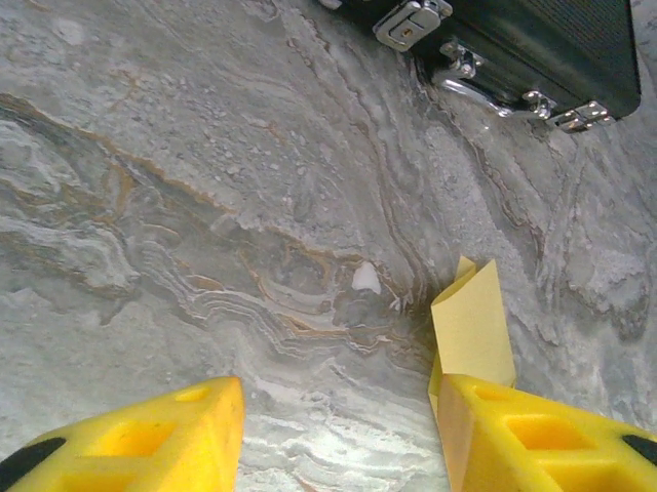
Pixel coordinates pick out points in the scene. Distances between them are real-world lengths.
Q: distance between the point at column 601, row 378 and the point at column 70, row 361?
45.0 centimeters
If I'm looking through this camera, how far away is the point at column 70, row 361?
14.9 centimeters
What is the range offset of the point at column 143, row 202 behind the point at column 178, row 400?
9.2 centimeters
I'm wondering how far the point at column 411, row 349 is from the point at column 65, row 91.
21.9 centimeters
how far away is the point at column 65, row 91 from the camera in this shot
15.7 centimeters
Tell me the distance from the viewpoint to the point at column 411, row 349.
25.1 centimeters
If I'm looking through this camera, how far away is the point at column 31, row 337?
14.3 centimeters
